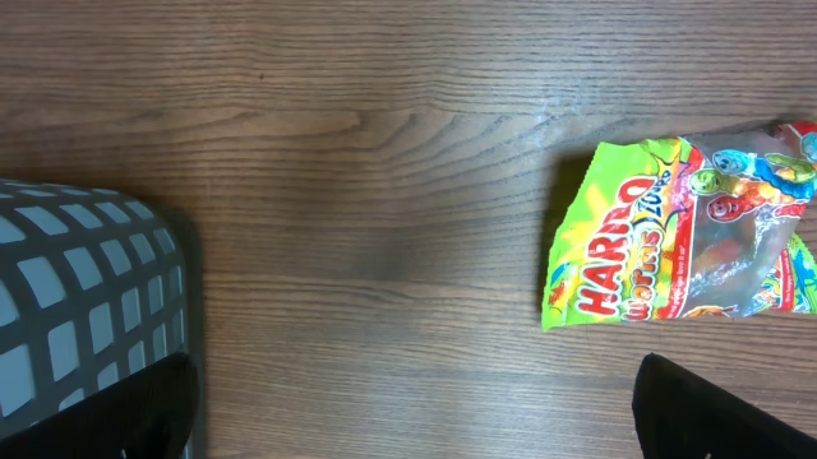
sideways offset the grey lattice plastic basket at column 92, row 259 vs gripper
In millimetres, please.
153mm to the left to line up with the grey lattice plastic basket at column 92, row 259.
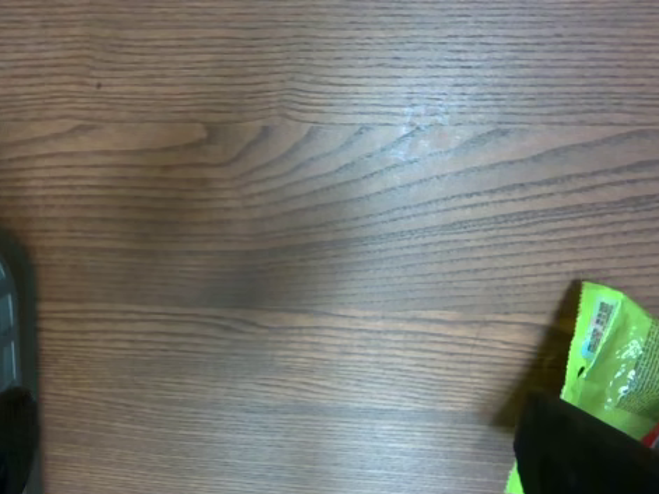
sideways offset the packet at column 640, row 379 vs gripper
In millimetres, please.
225mm to the right to line up with the packet at column 640, row 379.
